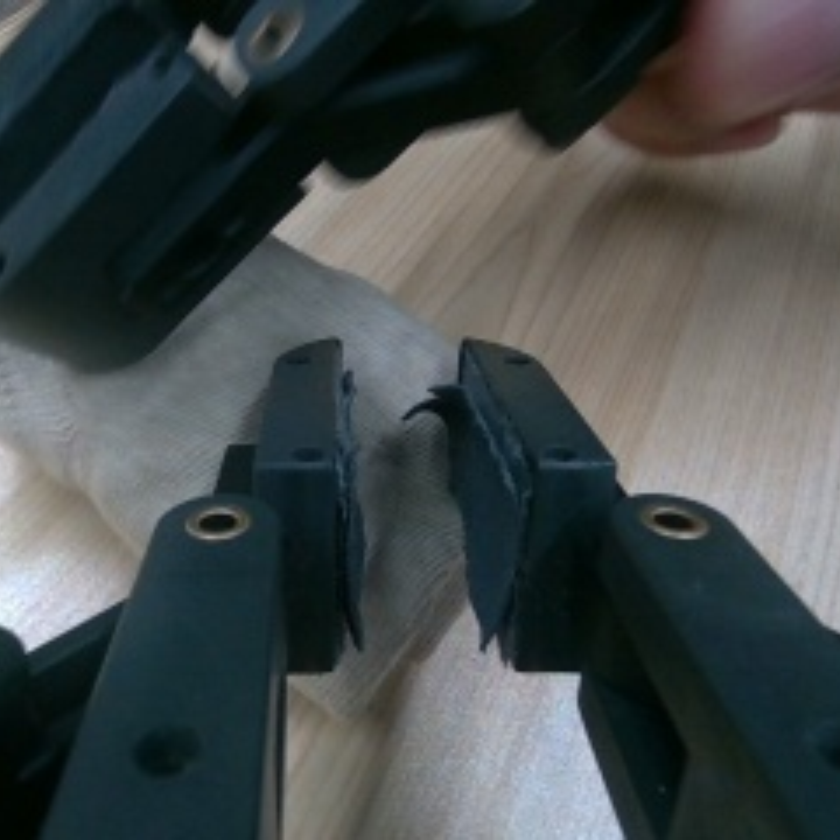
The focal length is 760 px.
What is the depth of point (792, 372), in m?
0.153
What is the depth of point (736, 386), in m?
0.149
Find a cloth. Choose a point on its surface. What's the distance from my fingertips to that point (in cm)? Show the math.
Where the fingertips would meet: pixel (414, 433), depth ≈ 11.2 cm
Cloth: pixel (127, 428), depth ≈ 9.6 cm
Ahead = object depth − fingertip depth = 9.6 − 11.2 = -1.6 cm
Right of the fingertips ≈ -3.8 cm
Down from the fingertips ≈ -0.1 cm
Total distance = √(ahead² + right² + down²) = √((-1.6)² + (-3.8)² + (-0.1)²) = 4.1 cm
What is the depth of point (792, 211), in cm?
18.3
